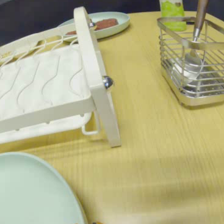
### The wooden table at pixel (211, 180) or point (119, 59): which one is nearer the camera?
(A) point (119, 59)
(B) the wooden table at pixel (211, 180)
B

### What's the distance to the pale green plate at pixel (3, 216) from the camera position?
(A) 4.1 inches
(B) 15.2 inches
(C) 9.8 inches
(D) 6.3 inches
D

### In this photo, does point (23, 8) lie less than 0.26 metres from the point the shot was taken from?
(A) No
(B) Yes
A

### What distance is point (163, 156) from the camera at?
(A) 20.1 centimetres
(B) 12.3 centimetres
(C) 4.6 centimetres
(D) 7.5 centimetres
A

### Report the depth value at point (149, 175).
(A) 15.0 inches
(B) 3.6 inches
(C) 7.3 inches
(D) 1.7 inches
C

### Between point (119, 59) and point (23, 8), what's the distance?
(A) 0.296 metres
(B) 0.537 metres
B

